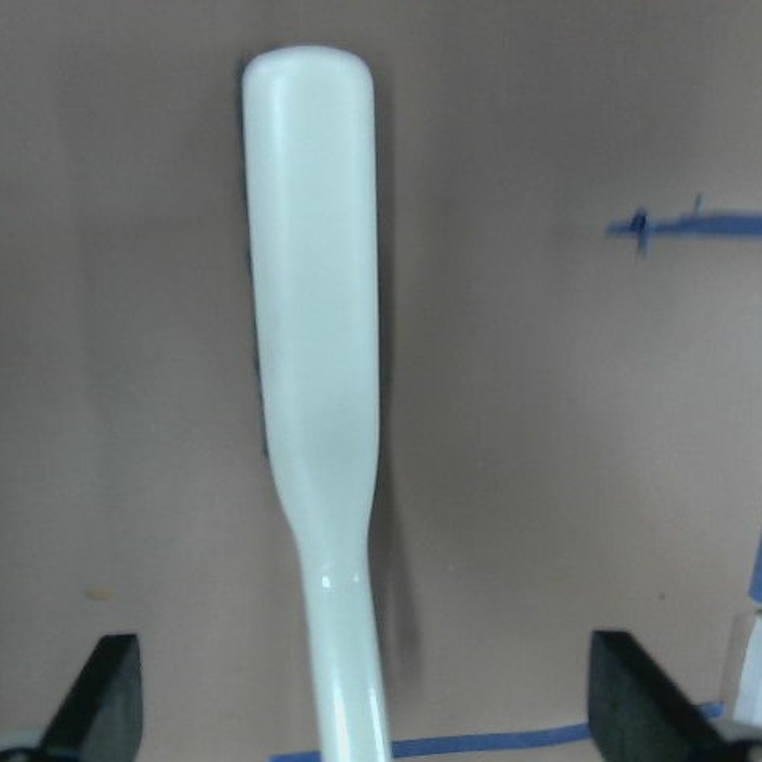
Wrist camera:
offset from gripper axis to the white brush seen at 307,96 (cm; count right and down as positive): (-1.5, -13.2)
distance from camera to the white brush seen at 307,96 (cm): 20.8
